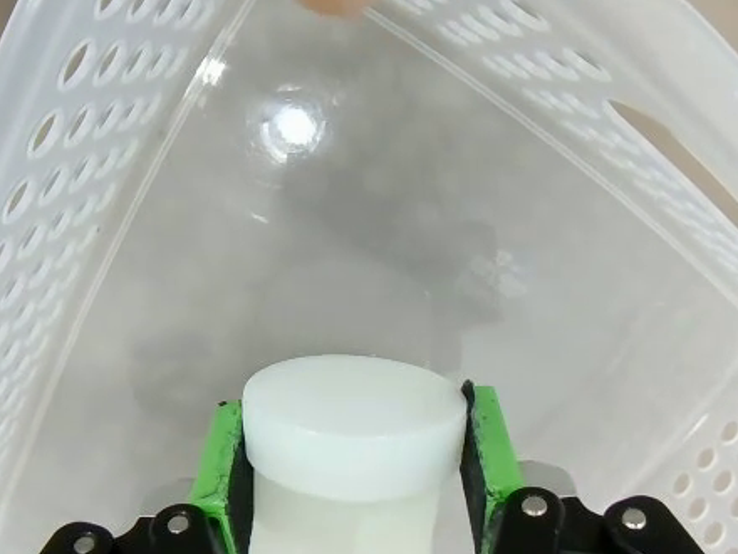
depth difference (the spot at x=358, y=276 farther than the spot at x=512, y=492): 54 millimeters
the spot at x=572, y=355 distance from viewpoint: 168 millimeters
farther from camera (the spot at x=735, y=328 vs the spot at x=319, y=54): the spot at x=735, y=328
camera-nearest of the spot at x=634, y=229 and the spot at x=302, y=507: the spot at x=302, y=507
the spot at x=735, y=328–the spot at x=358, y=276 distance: 120 millimeters
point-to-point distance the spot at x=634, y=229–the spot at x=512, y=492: 86 millimeters
